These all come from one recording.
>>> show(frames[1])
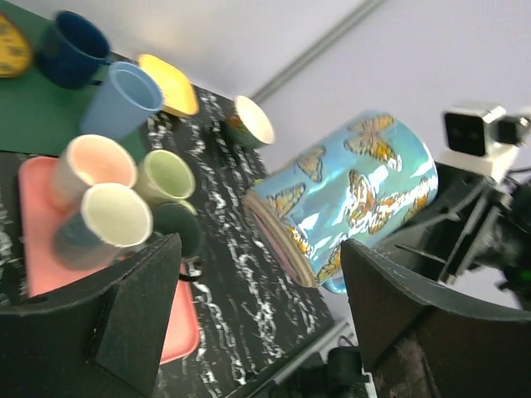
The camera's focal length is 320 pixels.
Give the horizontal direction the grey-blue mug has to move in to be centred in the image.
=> right
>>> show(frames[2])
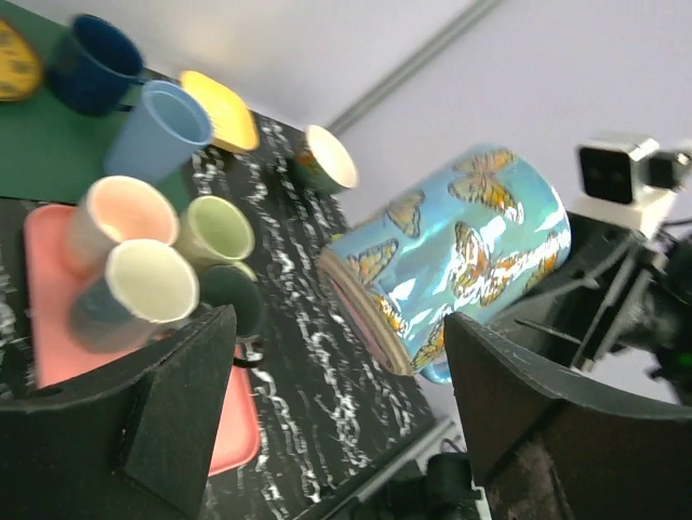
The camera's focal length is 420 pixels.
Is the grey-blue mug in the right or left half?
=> left
